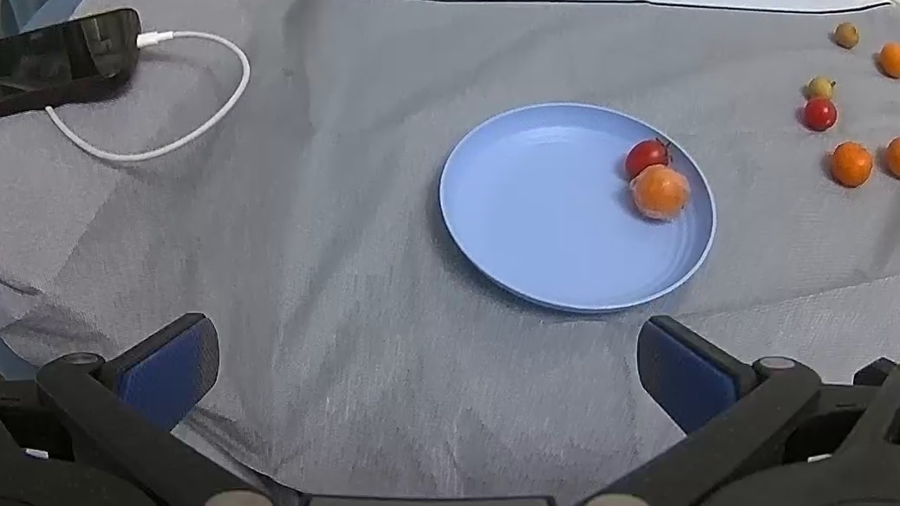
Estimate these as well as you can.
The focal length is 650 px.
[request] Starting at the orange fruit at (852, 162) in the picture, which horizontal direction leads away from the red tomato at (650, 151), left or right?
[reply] Right
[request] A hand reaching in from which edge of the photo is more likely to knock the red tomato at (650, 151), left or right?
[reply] Right
